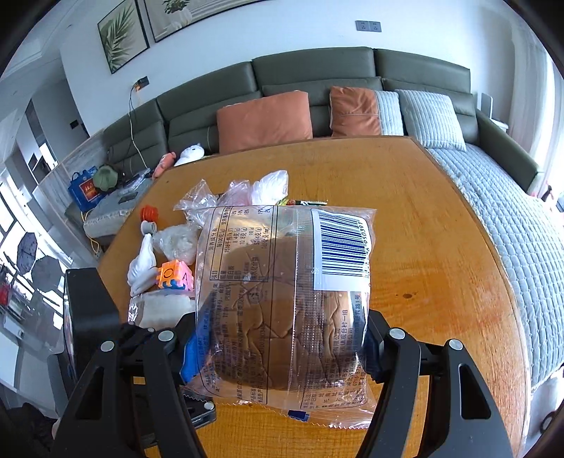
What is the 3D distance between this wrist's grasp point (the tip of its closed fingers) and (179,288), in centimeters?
17.3

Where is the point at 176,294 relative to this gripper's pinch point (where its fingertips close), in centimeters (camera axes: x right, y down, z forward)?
(-12.8, 3.3, 10.2)

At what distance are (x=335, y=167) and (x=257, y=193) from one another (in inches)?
8.51

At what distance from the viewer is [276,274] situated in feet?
0.295

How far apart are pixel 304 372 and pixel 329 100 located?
1.298 meters

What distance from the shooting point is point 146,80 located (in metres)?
1.171

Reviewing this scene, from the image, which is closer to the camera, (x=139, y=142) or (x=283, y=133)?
(x=283, y=133)

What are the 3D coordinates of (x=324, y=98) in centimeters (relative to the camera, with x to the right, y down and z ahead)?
(24.6, -80.3, 105.9)

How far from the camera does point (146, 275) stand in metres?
0.278

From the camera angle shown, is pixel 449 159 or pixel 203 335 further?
pixel 449 159

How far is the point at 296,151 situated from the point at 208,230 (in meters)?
0.439

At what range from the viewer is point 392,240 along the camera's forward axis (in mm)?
264

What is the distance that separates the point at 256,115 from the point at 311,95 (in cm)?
34.7

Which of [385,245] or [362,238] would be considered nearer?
[362,238]

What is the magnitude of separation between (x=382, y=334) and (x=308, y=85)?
1.368 m

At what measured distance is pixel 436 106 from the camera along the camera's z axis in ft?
2.727

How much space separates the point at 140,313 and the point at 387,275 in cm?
31.5

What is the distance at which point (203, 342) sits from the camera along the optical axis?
3.31 inches

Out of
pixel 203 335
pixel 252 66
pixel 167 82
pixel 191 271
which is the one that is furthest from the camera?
pixel 167 82

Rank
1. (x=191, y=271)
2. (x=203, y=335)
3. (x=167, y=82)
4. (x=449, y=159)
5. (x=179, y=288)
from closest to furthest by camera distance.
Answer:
(x=203, y=335)
(x=179, y=288)
(x=191, y=271)
(x=449, y=159)
(x=167, y=82)

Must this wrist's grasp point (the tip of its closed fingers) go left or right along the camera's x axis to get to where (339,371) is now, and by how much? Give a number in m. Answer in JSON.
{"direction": "right", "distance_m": 0.024}

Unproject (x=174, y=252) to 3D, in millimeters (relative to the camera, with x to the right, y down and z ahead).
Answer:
(-149, 21, 272)

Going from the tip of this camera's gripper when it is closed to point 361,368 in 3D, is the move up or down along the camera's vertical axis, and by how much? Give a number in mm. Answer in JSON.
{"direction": "down", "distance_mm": 22}

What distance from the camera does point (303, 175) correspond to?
0.408 m

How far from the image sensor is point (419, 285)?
0.212 m

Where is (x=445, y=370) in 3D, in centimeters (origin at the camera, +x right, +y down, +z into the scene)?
(5.9, 4.9, 5.0)

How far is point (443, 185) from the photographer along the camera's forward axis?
318 millimetres
